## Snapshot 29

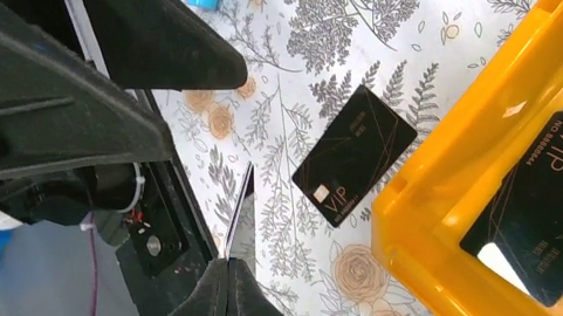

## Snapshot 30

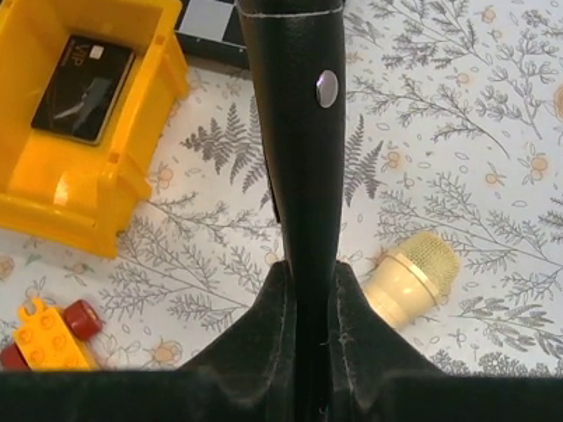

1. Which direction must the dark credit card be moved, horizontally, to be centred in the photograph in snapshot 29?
Left
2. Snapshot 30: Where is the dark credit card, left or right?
Left
